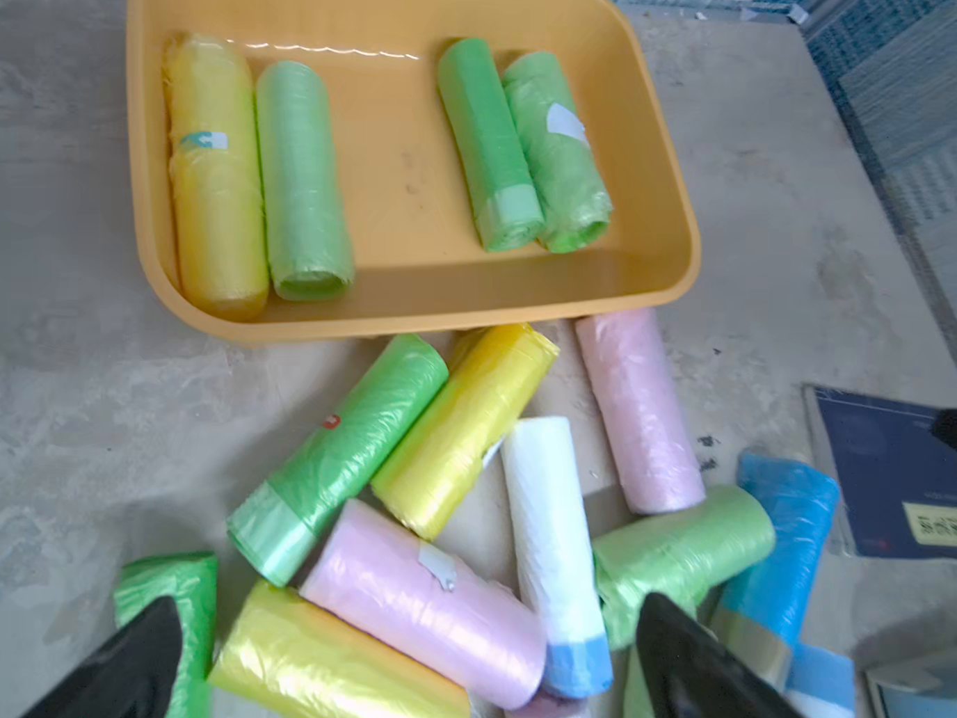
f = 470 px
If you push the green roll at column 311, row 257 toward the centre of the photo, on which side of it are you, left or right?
left
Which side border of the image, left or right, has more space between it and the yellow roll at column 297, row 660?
right
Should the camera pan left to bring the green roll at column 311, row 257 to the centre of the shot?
yes
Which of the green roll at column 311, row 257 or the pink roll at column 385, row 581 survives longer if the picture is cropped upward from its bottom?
the green roll
